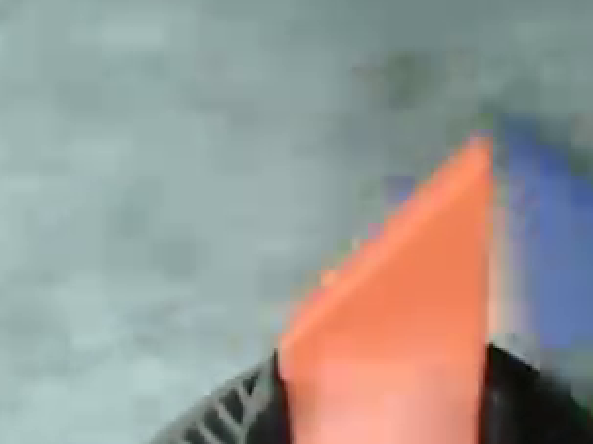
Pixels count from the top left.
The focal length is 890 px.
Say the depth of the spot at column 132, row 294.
~19.0 centimeters
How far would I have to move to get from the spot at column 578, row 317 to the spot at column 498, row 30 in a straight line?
~5.9 centimeters
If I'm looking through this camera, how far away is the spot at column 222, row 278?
~18.5 centimeters
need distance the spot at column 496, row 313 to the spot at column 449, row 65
~5.0 centimeters
